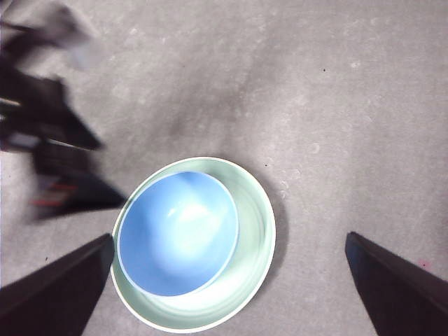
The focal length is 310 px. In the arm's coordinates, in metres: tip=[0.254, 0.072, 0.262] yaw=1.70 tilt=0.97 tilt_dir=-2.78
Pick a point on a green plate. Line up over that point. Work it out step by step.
Green plate: at (192, 311)
Spot straight below the gripper: (304, 318)
Error right in the image: about -0.121 m
Error up in the image: about 0.010 m
Image right, in the arm's axes = (cos(yaw), sin(yaw)) = (cos(1.70), sin(1.70)) = (-0.129, 0.992)
Image up, in the arm's axes = (-sin(yaw), cos(yaw)) = (-0.992, -0.129)
Move = error right * image right + error up * image up = -0.121 * (-0.129, 0.992) + 0.010 * (-0.992, -0.129) = (0.006, -0.121) m
New position = tip + move = (0.254, 0.072) + (0.006, -0.121) = (0.260, -0.049) m
Distance to move = sqrt(0.006^2 + (-0.121)^2) = 0.121 m
Already lined up (within 0.02 m)? 0.121 >= 0.02, so no
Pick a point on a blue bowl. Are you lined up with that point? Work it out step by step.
Blue bowl: at (178, 234)
Spot straight below the gripper: (304, 318)
Error right in the image: about -0.143 m
Error up in the image: about 0.096 m
Image right, in the arm's axes = (cos(yaw), sin(yaw)) = (cos(1.70), sin(1.70)) = (-0.129, 0.992)
Image up, in the arm's axes = (-sin(yaw), cos(yaw)) = (-0.992, -0.129)
Move = error right * image right + error up * image up = -0.143 * (-0.129, 0.992) + 0.096 * (-0.992, -0.129) = (-0.077, -0.154) m
New position = tip + move = (0.254, 0.072) + (-0.077, -0.154) = (0.177, -0.082) m
Distance to move = sqrt((-0.077)^2 + (-0.154)^2) = 0.172 m
Lined up (within 0.02 m)? 0.172 >= 0.02, so no
